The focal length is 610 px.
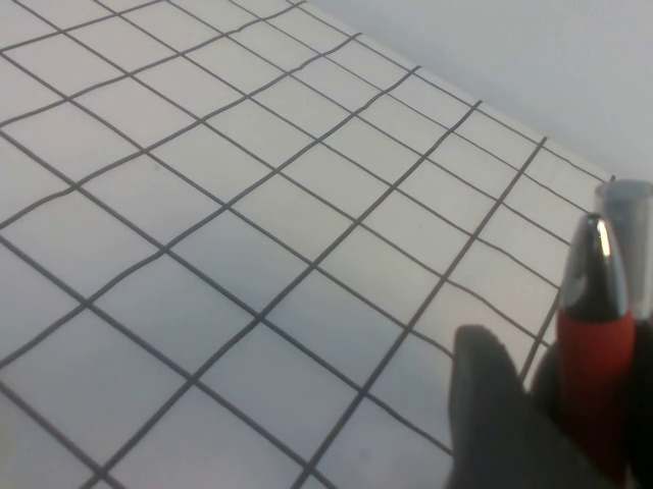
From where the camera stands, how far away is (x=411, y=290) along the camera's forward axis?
26.2 cm

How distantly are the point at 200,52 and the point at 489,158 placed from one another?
0.174m

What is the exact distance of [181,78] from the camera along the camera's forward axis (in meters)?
0.323

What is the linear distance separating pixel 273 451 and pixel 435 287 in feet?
0.357

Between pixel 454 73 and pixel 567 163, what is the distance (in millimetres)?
95

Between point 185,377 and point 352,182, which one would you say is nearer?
point 185,377

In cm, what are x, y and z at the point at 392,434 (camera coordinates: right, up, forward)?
(2.5, -6.2, 21.0)

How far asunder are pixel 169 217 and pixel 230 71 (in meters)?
0.125

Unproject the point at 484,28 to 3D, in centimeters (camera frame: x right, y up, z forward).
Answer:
(10.3, 13.9, 38.5)

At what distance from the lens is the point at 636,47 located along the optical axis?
13.69 inches

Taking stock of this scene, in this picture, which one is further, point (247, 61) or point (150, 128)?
point (247, 61)

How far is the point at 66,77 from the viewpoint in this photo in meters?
0.297

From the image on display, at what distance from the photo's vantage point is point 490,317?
26.3cm

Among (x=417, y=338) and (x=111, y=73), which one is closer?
(x=417, y=338)

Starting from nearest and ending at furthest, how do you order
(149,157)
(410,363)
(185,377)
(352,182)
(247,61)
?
(185,377) → (410,363) → (149,157) → (352,182) → (247,61)

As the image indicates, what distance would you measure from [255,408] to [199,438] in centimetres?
2.1

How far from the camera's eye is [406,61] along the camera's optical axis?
41.0 cm

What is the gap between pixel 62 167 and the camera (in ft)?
0.834

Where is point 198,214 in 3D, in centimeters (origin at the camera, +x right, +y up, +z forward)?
(-5.0, 1.6, 25.8)

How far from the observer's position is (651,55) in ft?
1.135

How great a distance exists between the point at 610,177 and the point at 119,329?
1.009ft

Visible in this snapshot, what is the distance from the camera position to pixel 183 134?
0.291m

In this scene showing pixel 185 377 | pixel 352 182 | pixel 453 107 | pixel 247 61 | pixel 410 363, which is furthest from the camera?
pixel 453 107
